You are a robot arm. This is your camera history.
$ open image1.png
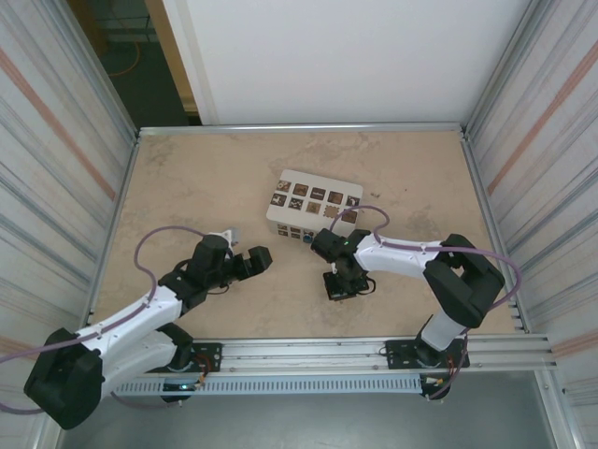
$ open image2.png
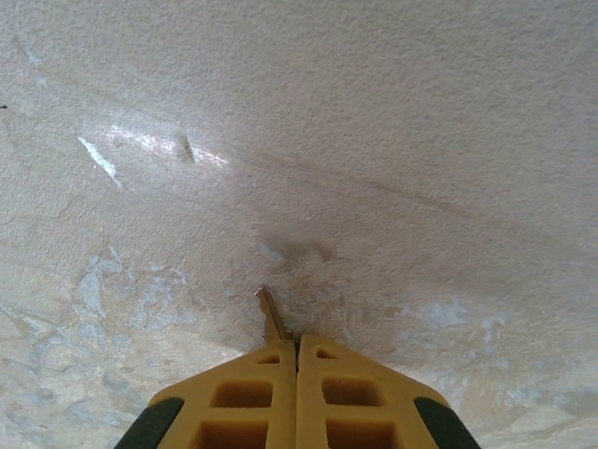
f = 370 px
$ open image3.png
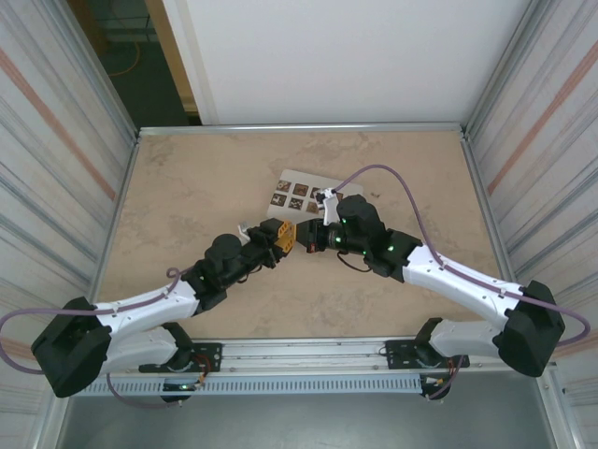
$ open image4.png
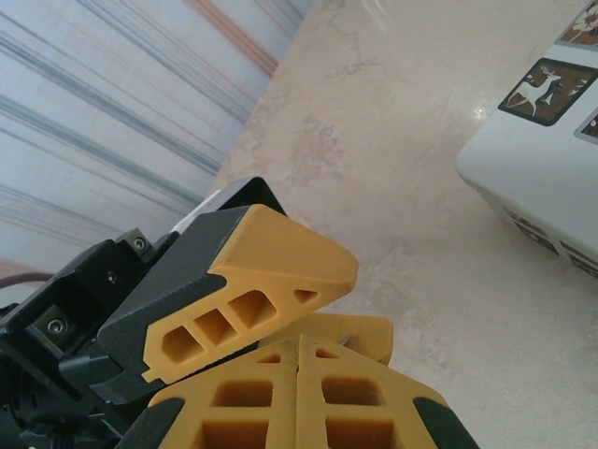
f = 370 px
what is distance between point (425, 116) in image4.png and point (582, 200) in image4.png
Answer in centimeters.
~22.2cm.
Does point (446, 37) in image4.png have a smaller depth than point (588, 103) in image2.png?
No.
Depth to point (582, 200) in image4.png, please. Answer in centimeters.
~18.4cm.
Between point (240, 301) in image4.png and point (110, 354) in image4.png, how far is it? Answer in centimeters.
~3.8cm.
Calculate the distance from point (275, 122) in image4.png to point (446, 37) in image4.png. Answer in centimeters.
~27.1cm.
